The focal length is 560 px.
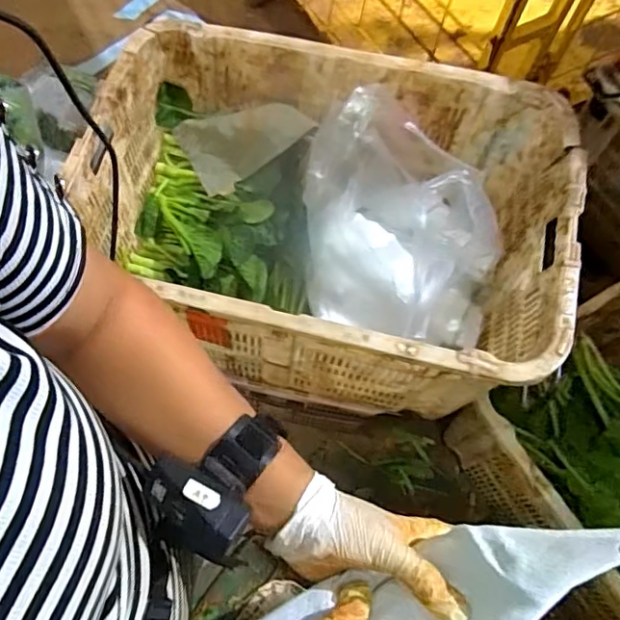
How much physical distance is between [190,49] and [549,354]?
69.5 centimetres

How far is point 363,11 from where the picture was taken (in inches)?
61.55

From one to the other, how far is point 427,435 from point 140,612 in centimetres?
108.7

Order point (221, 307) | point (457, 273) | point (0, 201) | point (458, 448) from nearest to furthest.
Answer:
point (0, 201) → point (221, 307) → point (457, 273) → point (458, 448)

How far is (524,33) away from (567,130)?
354 mm

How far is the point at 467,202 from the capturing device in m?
0.776

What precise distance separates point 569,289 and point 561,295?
1.1 centimetres

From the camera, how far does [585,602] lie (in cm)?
104.7

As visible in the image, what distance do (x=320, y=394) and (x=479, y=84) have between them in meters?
0.545

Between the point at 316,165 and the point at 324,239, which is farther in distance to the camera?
the point at 324,239

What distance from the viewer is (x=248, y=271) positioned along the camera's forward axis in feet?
3.209

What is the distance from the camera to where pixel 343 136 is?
79.5cm

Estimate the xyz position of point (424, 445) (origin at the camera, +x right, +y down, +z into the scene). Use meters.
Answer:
(0.263, 0.321, 1.368)

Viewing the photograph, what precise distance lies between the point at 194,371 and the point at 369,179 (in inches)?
24.06

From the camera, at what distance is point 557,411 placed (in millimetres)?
1242

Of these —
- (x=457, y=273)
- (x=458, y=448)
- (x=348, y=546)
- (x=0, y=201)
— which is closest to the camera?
(x=0, y=201)

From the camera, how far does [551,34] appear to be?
3.598 ft

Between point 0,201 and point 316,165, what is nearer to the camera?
point 0,201

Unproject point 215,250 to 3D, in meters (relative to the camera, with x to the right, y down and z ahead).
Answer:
(-0.161, -0.098, 0.927)

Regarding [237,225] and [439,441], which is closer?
[237,225]

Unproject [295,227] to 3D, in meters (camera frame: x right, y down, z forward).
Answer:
(-0.032, -0.151, 1.045)

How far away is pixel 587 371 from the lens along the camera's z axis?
1252 mm

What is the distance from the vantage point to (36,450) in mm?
221
